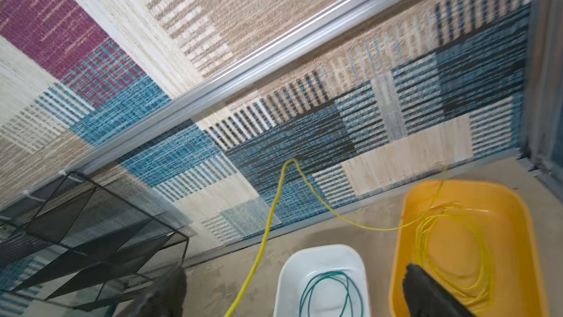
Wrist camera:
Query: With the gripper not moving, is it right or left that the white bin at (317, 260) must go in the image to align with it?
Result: left
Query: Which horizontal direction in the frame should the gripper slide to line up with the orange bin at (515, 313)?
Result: right
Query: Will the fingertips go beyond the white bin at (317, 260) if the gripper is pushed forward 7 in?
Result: no
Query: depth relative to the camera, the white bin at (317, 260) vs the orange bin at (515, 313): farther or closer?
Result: farther
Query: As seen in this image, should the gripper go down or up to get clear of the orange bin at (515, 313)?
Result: up
